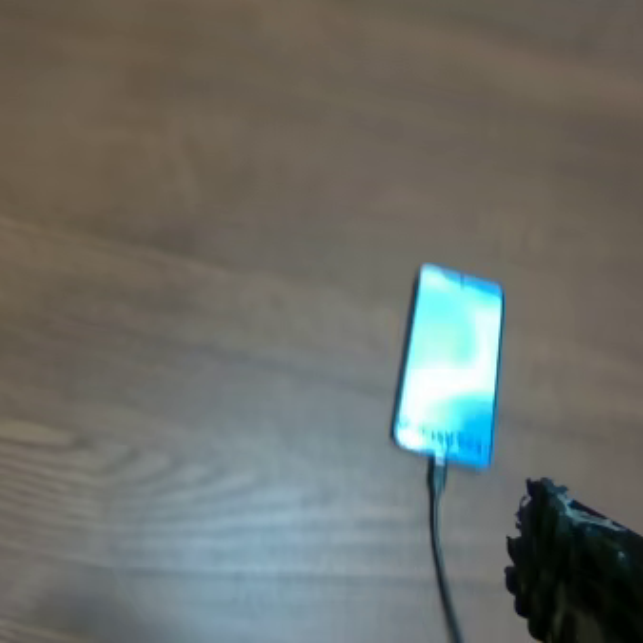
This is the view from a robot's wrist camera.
Edge to edge, the phone at [453, 337] spans 3.1 in.
In this image, the depth of the phone at [453, 337] is roughly 19.9 in.
